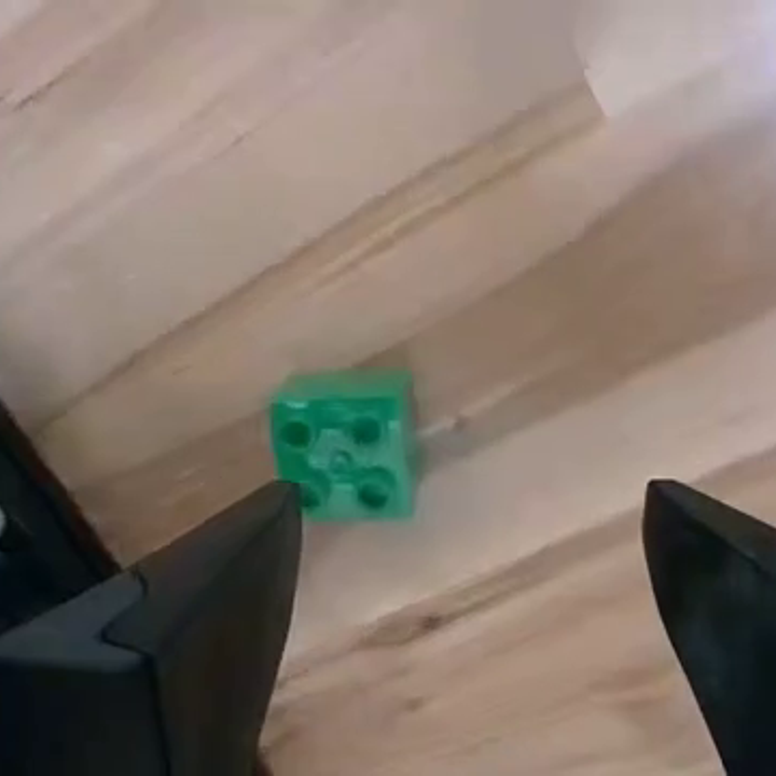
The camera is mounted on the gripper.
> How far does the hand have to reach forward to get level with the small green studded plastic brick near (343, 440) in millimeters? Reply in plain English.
Something like 52 mm.
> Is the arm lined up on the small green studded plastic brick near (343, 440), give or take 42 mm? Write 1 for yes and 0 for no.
1
